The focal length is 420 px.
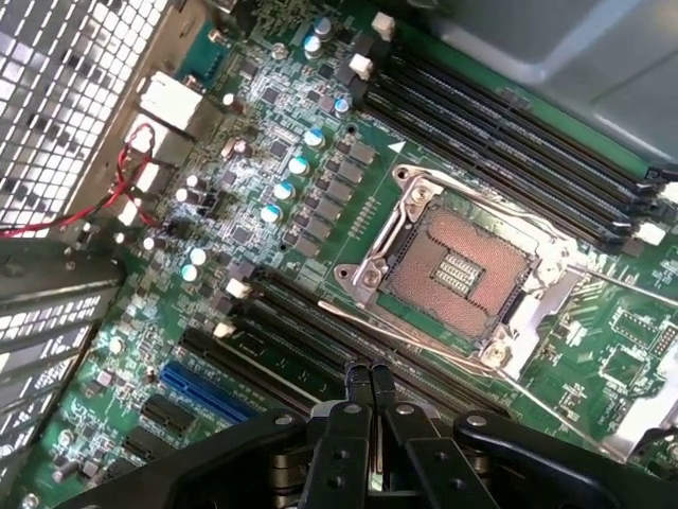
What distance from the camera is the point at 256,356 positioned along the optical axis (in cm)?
18.3

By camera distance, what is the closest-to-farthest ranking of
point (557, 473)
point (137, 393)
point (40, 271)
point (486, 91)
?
point (557, 473)
point (40, 271)
point (486, 91)
point (137, 393)

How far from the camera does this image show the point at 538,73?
0.184 meters

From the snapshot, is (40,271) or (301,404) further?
(301,404)

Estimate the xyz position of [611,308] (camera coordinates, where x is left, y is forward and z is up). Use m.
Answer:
(-0.131, 0.197, -0.023)

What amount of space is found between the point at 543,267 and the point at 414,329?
6.7cm

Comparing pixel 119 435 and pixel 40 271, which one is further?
pixel 119 435

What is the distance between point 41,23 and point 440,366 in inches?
7.97

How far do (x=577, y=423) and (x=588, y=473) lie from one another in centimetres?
14.3

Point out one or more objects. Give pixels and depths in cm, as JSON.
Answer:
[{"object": "open CPU socket", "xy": [458, 265], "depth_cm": 20.1}]

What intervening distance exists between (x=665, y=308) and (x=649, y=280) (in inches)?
0.59

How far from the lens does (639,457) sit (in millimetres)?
198

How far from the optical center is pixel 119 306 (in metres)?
0.216

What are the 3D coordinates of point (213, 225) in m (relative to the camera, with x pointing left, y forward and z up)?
(0.063, 0.210, 0.017)

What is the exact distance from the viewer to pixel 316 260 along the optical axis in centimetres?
20.7

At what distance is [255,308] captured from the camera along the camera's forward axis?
20.4cm

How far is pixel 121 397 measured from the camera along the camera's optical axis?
21.8cm

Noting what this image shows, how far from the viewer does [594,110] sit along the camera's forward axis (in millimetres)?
183
